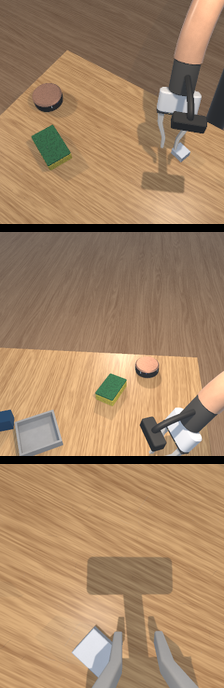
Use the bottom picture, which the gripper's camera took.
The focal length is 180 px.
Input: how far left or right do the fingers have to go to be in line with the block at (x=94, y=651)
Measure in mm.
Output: left by 41
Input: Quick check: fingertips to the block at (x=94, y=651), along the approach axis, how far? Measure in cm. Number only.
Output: 2.7
